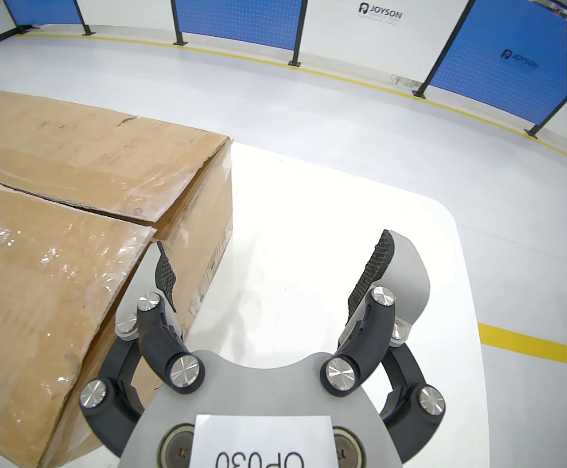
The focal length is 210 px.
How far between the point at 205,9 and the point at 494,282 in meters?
3.443

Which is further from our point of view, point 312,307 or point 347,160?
point 347,160

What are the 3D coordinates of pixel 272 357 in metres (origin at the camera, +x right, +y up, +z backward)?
(0.003, -0.150, -0.245)

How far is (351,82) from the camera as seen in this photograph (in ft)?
7.249

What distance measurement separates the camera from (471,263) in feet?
3.627

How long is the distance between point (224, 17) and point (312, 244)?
9.805ft

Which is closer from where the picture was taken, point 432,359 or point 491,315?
point 432,359

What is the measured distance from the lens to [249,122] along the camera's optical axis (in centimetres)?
160.3

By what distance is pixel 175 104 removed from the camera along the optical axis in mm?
1651

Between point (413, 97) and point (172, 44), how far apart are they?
278.1 cm

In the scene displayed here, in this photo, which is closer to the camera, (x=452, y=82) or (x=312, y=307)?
(x=312, y=307)

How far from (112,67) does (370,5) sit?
251.4 centimetres

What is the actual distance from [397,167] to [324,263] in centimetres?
153.1

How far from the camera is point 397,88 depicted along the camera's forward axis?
226.3 centimetres

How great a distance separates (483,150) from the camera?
179.2 cm

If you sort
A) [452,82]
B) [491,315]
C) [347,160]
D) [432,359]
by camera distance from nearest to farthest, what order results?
1. [432,359]
2. [491,315]
3. [347,160]
4. [452,82]

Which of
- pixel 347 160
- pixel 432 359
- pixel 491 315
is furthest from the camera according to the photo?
pixel 347 160

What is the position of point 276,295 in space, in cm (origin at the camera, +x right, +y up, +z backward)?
(0.8, -9.0, -28.6)

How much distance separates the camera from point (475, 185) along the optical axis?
1.485m

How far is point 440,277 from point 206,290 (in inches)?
14.22

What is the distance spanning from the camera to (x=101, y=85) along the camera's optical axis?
1.724m

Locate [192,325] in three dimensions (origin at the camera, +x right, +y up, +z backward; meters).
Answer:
(-0.093, -0.118, -0.257)

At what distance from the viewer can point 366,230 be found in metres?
0.361
